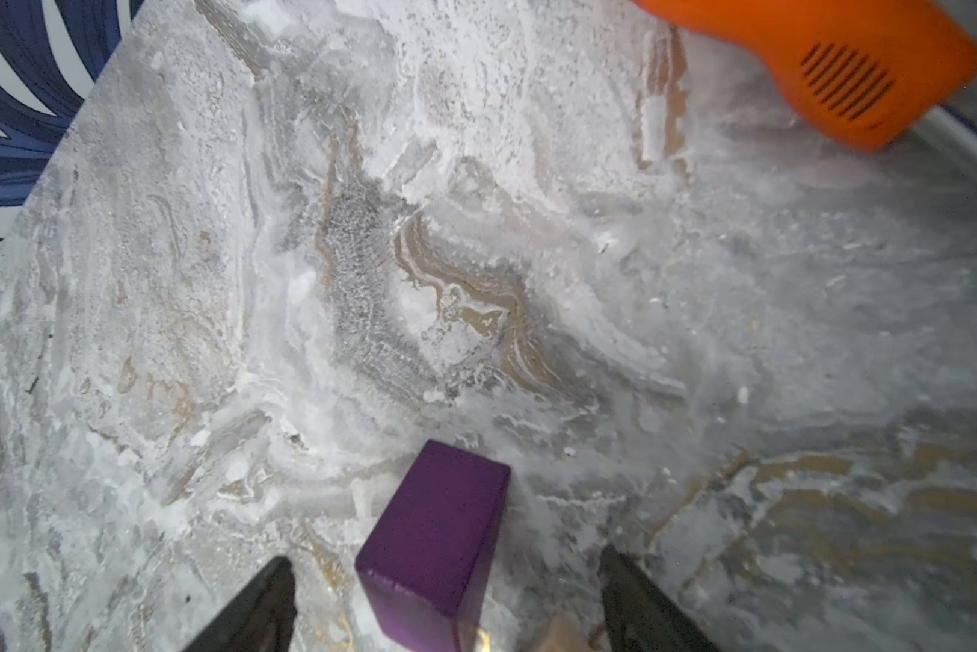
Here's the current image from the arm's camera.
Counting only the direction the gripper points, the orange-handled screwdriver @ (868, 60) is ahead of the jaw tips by 4 cm.
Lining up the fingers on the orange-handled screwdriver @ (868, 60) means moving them 9 cm to the right and 10 cm up.
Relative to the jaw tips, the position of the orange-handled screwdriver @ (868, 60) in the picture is higher.
